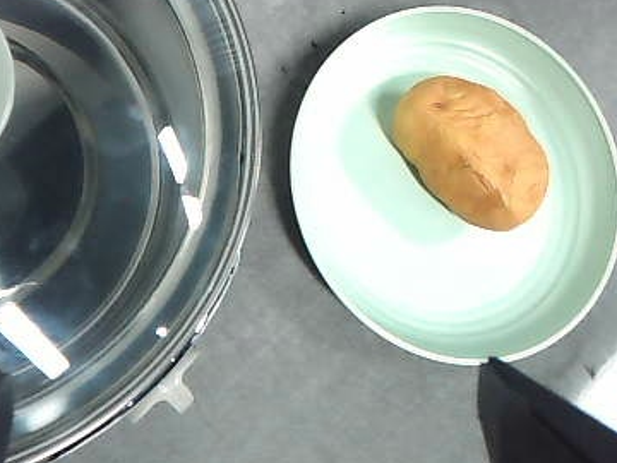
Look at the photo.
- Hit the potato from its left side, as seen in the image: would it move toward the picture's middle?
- no
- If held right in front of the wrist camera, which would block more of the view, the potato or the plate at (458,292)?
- the plate
